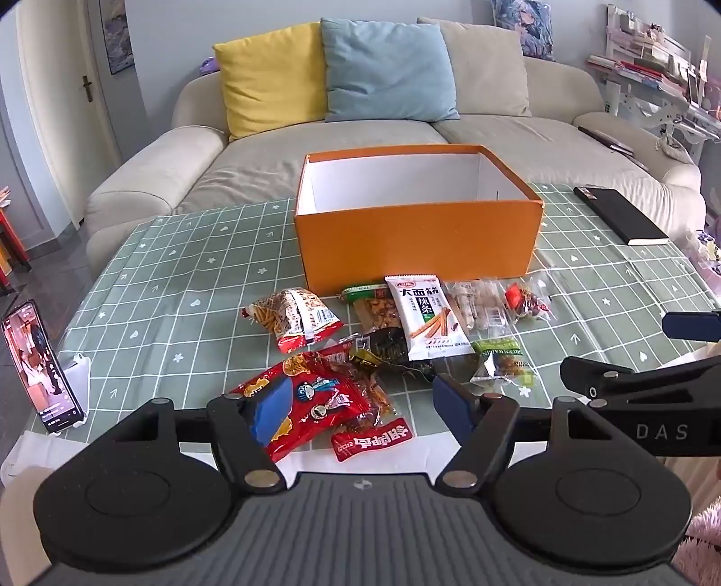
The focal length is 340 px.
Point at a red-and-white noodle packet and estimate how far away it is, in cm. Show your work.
Pixel: (293, 318)
Opposite edges: (270, 295), (315, 343)
Size in pixels = √((315 - 270)² + (343 - 295)²) = 66 px
True size ≈ 6.9 cm
Depth = focal length · true size / size in pixels = 340 · 6.9 / 66 = 35.5 cm
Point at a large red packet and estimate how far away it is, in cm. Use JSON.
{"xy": [315, 400], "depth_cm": 28.4}
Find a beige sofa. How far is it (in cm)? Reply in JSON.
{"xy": [383, 135], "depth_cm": 85.9}
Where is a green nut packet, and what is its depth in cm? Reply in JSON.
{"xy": [500, 360], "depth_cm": 27.8}
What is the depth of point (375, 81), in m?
0.923
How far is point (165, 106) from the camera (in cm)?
119.2
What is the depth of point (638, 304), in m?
0.363
